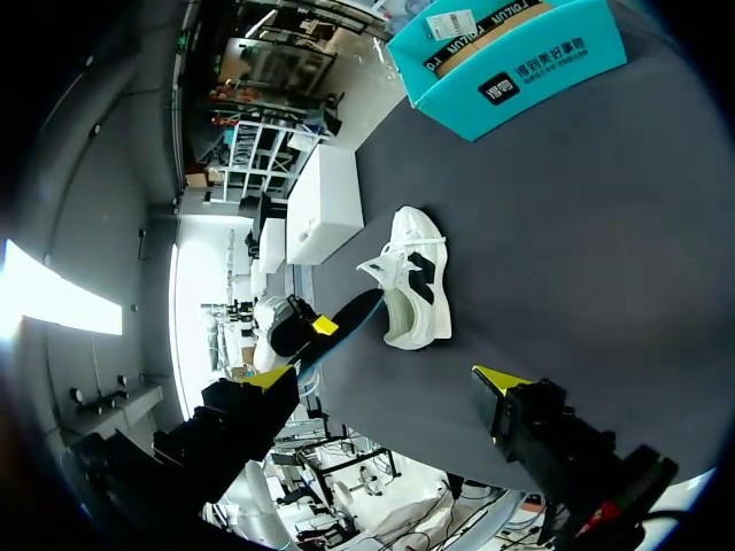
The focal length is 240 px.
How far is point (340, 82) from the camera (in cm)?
292.1
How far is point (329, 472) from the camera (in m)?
1.419
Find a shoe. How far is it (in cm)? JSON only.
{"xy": [409, 266], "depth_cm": 43.0}
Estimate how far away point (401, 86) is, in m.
1.757
